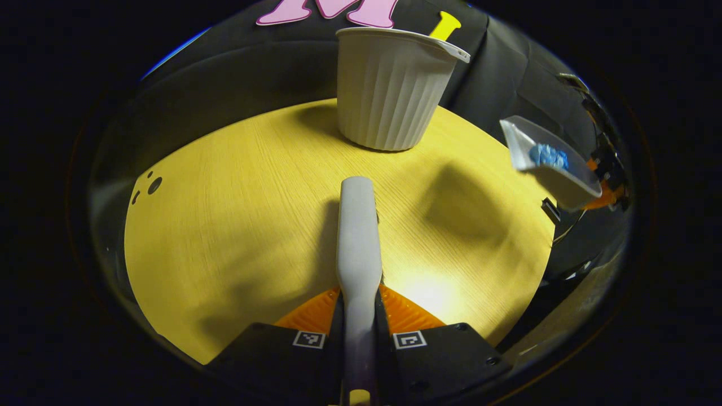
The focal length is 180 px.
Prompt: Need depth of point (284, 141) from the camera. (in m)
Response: 0.259 meters.

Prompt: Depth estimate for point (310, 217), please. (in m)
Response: 0.187 meters.

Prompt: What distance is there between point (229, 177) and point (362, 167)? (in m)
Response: 0.192 meters.

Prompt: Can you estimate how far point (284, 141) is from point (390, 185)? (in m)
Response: 0.189 meters.

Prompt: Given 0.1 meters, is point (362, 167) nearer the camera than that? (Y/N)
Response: N.

